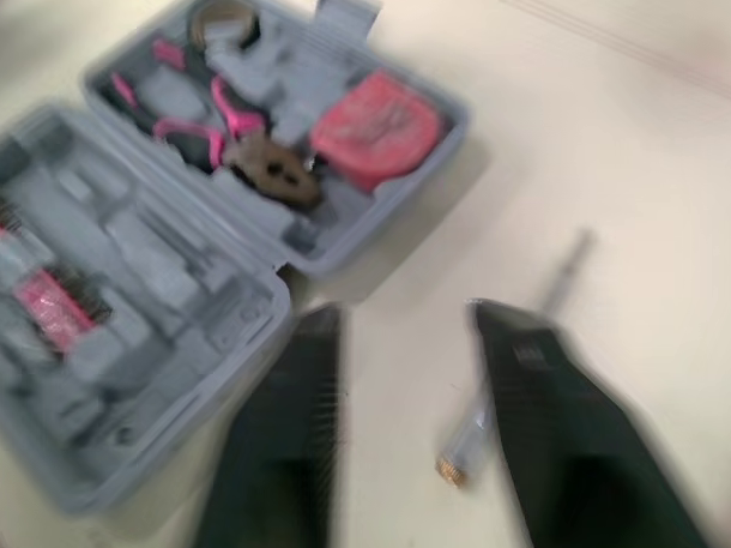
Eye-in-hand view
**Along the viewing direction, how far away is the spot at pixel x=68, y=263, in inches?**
9

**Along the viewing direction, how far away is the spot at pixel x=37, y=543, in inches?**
7

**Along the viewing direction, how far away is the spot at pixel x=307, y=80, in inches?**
10

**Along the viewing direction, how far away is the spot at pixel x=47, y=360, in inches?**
8

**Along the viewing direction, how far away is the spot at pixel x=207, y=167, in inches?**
10

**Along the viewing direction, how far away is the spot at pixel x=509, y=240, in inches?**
8

